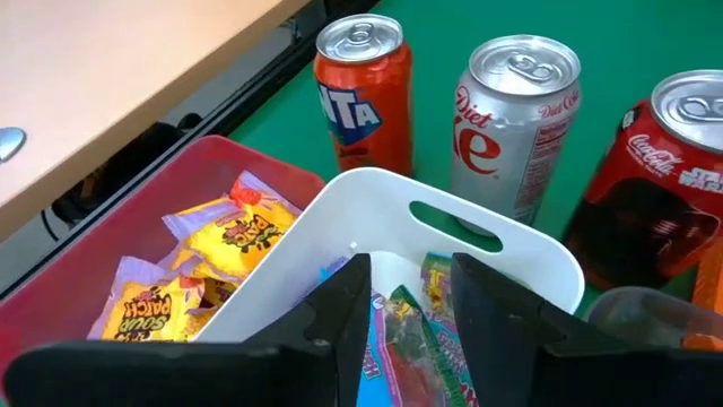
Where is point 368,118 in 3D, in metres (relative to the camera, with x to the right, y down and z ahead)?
(0.003, -0.057, 0.236)

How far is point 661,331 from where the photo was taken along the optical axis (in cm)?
16.1

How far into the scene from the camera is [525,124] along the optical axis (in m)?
0.180

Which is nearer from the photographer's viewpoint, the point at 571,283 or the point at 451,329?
the point at 571,283

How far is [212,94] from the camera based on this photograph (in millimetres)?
441

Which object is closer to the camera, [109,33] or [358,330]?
[358,330]

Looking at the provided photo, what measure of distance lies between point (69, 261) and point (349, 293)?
24.0 cm

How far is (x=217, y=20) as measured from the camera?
0.506 metres

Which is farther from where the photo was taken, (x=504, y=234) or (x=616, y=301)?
(x=504, y=234)

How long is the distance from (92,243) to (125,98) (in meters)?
0.249

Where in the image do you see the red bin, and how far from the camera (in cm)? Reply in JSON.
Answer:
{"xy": [134, 215], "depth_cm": 25.4}

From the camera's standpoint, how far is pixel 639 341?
6.71 inches

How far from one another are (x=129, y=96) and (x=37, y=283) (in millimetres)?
271

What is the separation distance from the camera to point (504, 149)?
0.637ft

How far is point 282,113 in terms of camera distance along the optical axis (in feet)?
1.293

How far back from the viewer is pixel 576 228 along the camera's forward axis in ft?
0.733

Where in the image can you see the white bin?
(475,244)

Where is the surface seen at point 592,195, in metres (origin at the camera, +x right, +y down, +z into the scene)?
(0.126, -0.007, 0.201)
